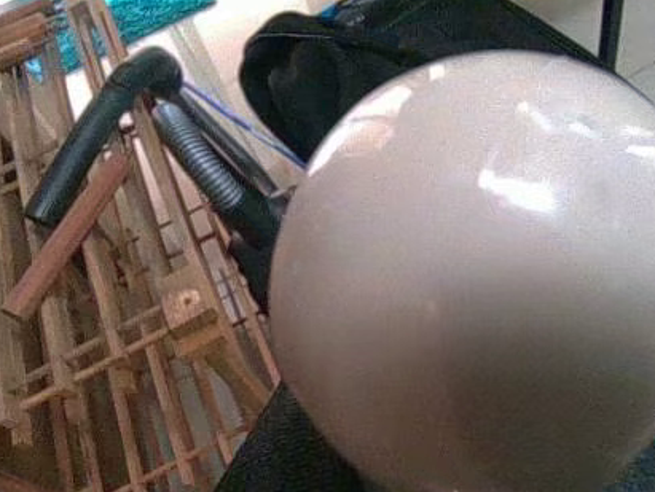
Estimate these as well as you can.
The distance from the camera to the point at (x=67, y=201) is 55 centimeters.
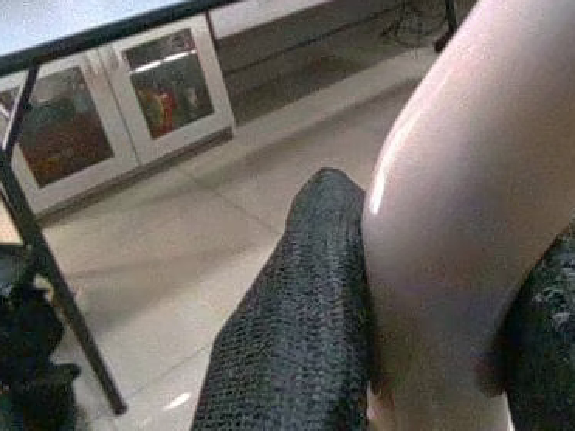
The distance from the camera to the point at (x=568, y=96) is 6 centimeters.
